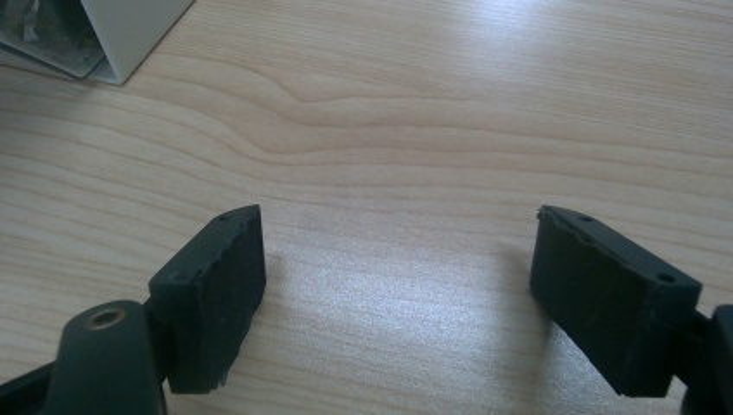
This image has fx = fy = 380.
which one is more distant pixel <318, 151> or pixel <621, 21>
1) pixel <318, 151>
2) pixel <621, 21>
2)
How much distance separates the camera from pixel <623, 282>?
1) 9.4 cm
2) 6.5 cm
3) 4.5 cm
2)
Could you estimate how far pixel <685, 215> is from the camera?
1) 6.7 cm
2) 12.0 cm
3) 21.4 cm
4) 3.7 cm
2)
At what distance from the camera does pixel <680, 348> appear?
1) 13.7 cm
2) 9.2 cm
3) 6.1 cm
3)
How much is the distance from pixel <621, 21> to pixel <685, 215>?
1) 13.8 cm
2) 9.2 cm
3) 6.2 cm
2)
I'd like the distance from the camera to pixel <71, 142>.
1) 26.3 cm
2) 13.1 cm
2)
how far away is pixel <478, 102> from the camera in this shot
1) 23.9 cm
2) 14.0 cm
3) 40.8 cm
4) 69.6 cm
2)
